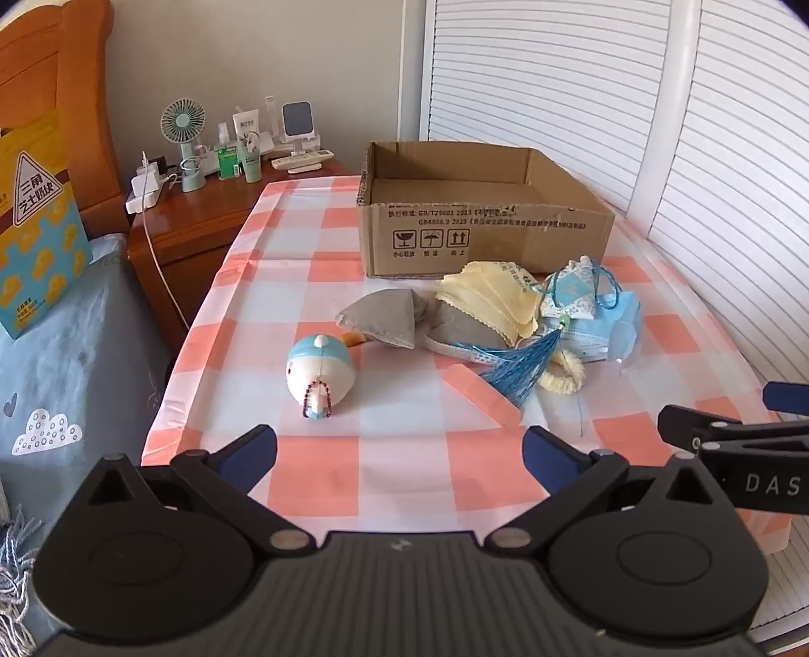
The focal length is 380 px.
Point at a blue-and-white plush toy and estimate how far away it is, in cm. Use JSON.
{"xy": [321, 373], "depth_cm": 22.1}
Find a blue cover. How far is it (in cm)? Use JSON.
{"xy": [91, 366], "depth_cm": 36.8}
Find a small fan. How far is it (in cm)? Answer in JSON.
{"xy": [183, 117], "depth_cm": 58.8}
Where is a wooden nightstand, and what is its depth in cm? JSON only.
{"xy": [195, 227], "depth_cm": 56.2}
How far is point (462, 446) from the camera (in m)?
0.229
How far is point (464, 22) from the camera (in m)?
0.674
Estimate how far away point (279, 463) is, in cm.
21.7
